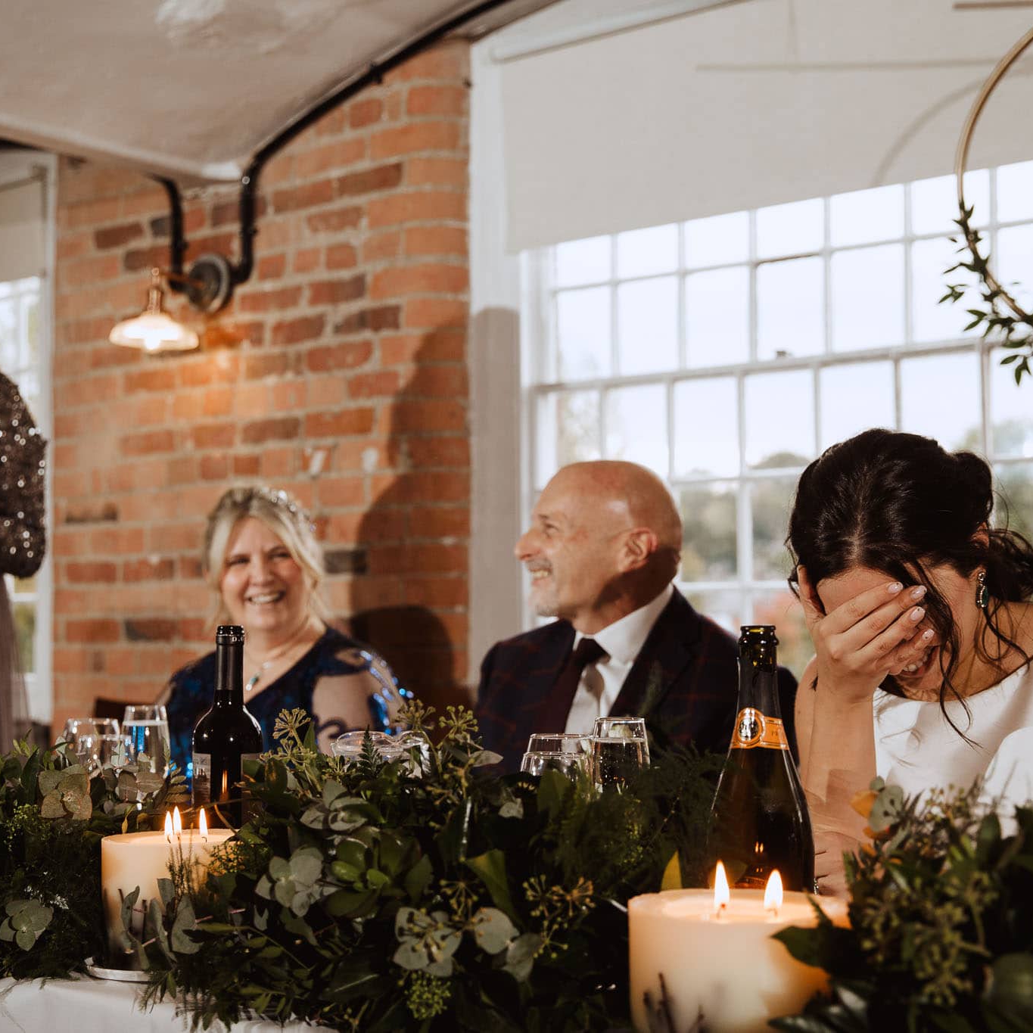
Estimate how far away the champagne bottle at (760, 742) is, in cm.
104.2
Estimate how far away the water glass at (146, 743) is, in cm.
154.3
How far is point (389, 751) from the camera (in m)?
0.980
